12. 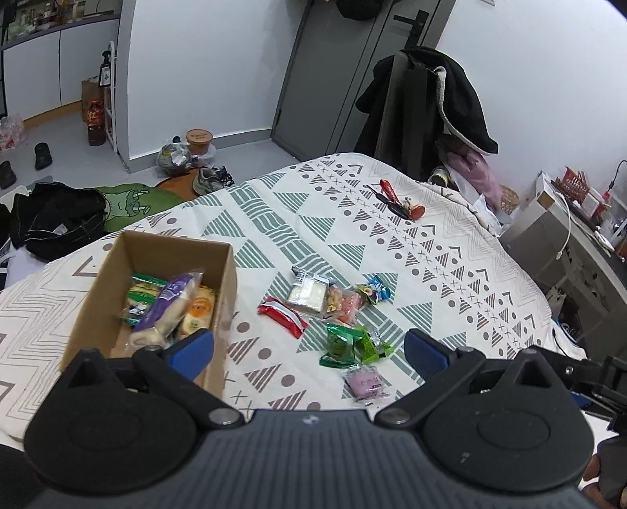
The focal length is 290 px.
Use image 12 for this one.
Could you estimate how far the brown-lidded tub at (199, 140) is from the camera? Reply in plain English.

Looking through the camera, the brown-lidded tub at (199, 140) is about 49 inches away.

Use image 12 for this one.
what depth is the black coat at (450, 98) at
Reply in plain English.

The black coat at (450, 98) has a depth from the camera of 28 inches.

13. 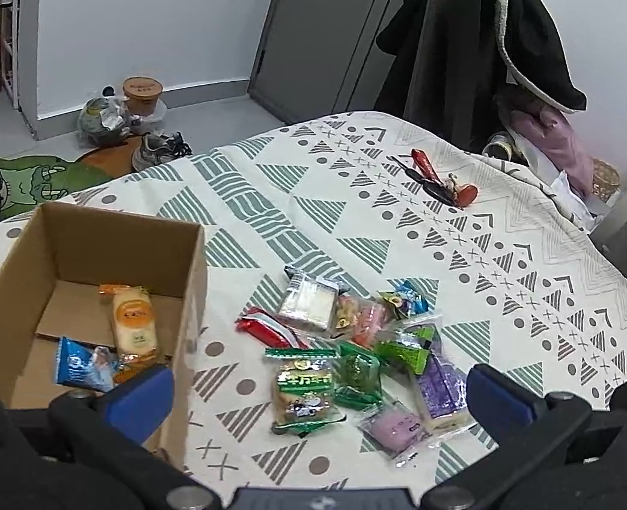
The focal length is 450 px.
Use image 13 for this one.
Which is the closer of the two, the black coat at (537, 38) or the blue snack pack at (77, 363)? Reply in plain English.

From the camera's viewpoint, the closer of the black coat at (537, 38) and the blue snack pack at (77, 363) is the blue snack pack.

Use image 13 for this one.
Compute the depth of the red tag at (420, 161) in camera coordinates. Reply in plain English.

The red tag at (420, 161) lies at roughly 29 inches from the camera.

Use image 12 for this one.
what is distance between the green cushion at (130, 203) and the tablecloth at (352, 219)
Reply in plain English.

The vector from the green cushion at (130, 203) to the tablecloth at (352, 219) has a length of 39 inches.

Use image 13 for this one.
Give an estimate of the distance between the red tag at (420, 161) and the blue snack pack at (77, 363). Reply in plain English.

The vector from the red tag at (420, 161) to the blue snack pack at (77, 363) has a length of 24 inches.

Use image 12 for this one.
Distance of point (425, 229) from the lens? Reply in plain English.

The distance from the camera to point (425, 229) comes out to 25 inches.

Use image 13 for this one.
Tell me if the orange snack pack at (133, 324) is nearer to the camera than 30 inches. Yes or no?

yes

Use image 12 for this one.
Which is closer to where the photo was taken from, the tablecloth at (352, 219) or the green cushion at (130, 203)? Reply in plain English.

Between the tablecloth at (352, 219) and the green cushion at (130, 203), the lens is nearest to the tablecloth.

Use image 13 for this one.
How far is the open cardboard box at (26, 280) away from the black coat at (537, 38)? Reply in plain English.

Going straight from the open cardboard box at (26, 280) to the black coat at (537, 38) covers 37 inches.

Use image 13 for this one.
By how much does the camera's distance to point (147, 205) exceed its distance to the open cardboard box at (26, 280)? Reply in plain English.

Taking the open cardboard box at (26, 280) as the reference, point (147, 205) is farther away by 7 inches.

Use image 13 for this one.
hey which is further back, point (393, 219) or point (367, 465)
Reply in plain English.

Between point (367, 465) and point (393, 219), the one that lies farther from the camera is point (393, 219).

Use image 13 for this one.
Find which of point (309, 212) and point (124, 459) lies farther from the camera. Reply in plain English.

Of point (309, 212) and point (124, 459), the camera is farther from point (309, 212).

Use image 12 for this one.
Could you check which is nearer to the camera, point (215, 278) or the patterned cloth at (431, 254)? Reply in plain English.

Of point (215, 278) and the patterned cloth at (431, 254), nearest the camera position is point (215, 278).

